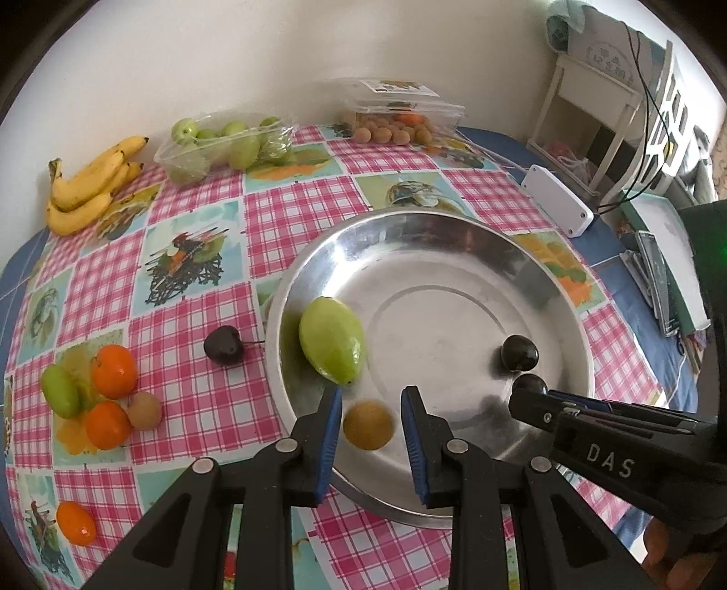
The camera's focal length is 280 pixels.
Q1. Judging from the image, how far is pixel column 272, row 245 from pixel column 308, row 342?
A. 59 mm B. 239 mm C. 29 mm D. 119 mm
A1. D

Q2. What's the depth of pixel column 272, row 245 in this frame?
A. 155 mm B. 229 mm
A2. B

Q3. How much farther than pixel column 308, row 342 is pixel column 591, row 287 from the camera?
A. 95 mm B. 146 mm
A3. A

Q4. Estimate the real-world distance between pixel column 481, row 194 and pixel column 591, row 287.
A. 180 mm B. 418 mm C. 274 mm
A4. A

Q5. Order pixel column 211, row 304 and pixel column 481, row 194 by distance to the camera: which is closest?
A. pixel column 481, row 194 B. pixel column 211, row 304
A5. B

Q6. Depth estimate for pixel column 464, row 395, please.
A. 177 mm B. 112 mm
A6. A

